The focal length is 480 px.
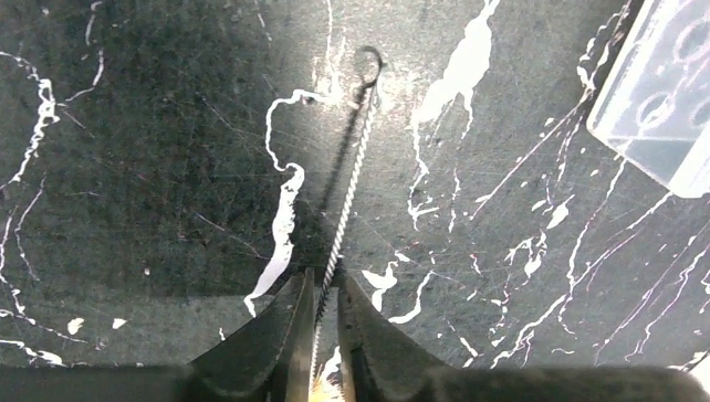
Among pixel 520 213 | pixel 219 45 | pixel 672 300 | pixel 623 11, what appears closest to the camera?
pixel 219 45

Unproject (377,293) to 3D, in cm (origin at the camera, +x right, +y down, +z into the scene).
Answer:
(0.7, 3.1, 15.9)

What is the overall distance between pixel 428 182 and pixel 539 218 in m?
0.05

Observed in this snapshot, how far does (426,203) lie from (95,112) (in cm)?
8.9

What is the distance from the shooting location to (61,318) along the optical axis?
131 mm

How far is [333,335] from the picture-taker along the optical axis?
0.17 meters

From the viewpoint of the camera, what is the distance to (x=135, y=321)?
13.9 cm

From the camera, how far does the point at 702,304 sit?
220mm

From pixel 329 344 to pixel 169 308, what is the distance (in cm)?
5.8

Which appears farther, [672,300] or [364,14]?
[672,300]

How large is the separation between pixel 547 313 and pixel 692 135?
0.332 ft

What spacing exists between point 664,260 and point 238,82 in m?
0.18

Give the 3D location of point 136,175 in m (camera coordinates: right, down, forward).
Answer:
(-0.053, -0.006, 0.113)

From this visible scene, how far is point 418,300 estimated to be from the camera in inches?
6.58

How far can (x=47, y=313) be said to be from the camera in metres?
0.13

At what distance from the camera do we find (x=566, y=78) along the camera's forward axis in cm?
12.9

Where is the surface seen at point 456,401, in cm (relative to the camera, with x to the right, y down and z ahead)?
(0.7, 1.4, 3.2)

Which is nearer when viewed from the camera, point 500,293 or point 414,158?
point 414,158

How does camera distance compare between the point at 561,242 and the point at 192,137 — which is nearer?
the point at 192,137

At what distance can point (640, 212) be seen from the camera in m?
0.17

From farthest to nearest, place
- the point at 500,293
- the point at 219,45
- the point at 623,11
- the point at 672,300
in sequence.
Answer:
the point at 672,300
the point at 500,293
the point at 623,11
the point at 219,45

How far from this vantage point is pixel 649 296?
0.20 m

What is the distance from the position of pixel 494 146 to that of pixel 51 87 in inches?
4.32
